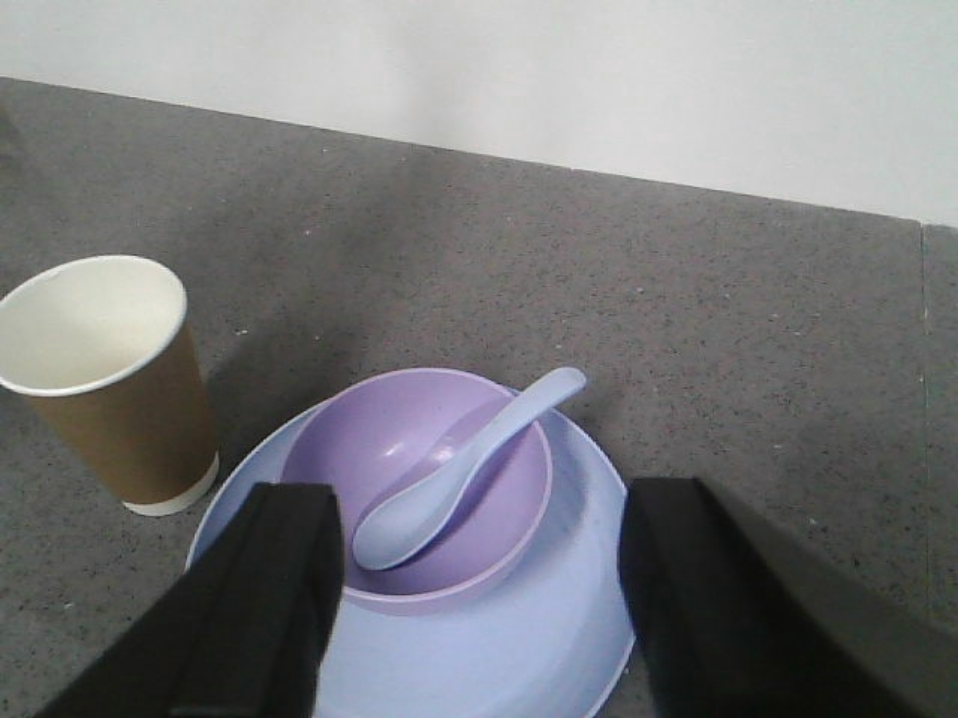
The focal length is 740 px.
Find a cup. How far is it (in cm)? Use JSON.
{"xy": [105, 380], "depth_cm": 33.6}
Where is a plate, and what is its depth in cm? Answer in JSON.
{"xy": [494, 643], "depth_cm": 35.2}
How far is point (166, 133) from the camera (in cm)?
74.1
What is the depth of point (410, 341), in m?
0.510
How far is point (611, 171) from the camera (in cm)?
64.2
